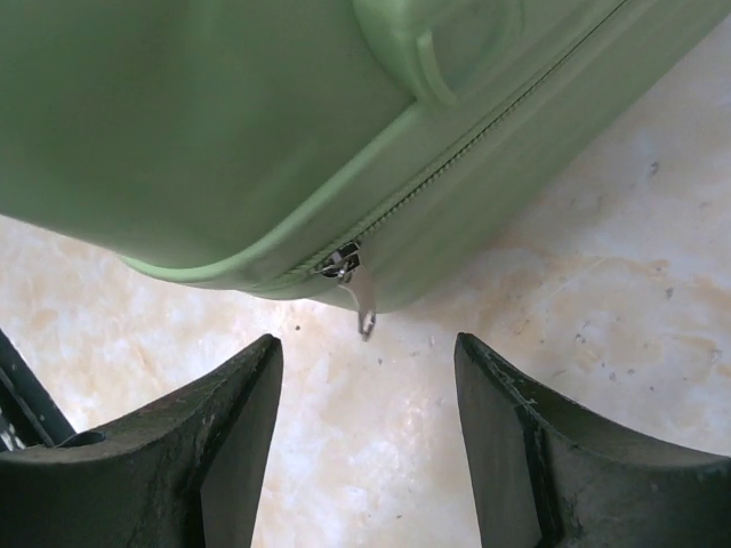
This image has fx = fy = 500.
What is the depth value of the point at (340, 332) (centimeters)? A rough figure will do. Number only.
25

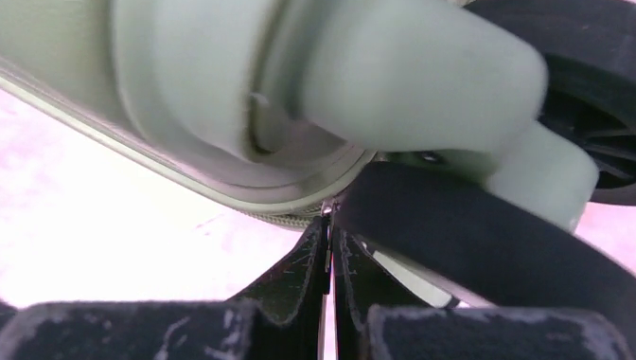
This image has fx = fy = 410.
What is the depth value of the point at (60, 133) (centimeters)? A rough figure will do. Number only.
31

